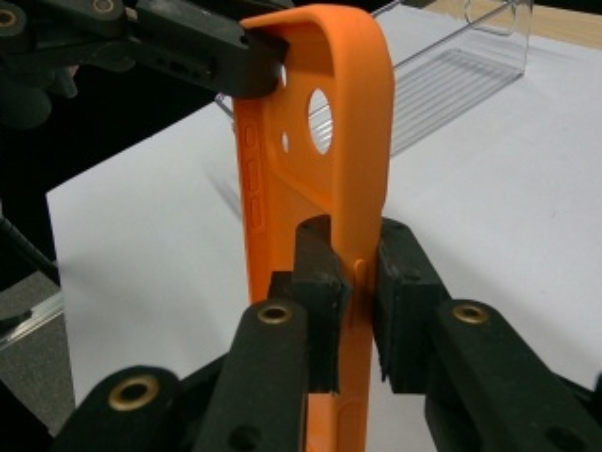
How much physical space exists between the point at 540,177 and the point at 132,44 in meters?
0.27

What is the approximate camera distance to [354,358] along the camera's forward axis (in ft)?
0.29

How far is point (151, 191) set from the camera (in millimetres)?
403

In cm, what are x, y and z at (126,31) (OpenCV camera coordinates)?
(-4.6, -5.2, 11.0)

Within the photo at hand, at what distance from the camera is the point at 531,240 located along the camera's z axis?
24.4 centimetres

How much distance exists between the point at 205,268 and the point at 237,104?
20.3cm

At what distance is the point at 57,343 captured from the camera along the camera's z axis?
1.27 metres

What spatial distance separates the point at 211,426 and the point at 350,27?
2.49 inches

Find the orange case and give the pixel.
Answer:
(324, 113)

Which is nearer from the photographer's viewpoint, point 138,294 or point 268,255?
point 268,255

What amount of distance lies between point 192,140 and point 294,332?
41.7cm

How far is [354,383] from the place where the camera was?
0.300 ft

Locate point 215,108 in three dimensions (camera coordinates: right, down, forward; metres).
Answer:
(-0.101, -0.139, 0.485)

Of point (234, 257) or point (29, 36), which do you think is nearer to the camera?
point (29, 36)

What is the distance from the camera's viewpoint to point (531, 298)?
0.721 ft

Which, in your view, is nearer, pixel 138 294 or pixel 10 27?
pixel 10 27

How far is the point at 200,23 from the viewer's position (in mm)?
110

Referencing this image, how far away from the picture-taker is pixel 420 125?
0.35 meters
